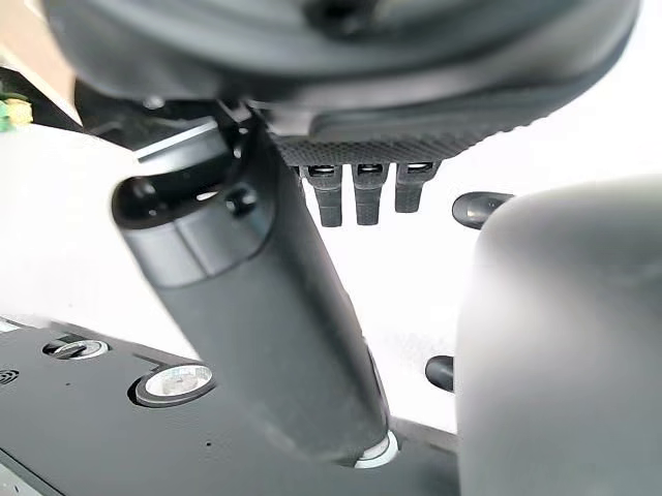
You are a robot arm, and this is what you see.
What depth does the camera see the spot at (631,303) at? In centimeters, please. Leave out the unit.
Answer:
11.1
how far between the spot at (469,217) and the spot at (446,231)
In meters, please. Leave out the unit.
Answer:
0.043
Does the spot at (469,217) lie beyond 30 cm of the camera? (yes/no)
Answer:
yes
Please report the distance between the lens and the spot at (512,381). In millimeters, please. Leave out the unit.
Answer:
113
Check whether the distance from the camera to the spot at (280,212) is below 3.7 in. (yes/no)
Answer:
yes
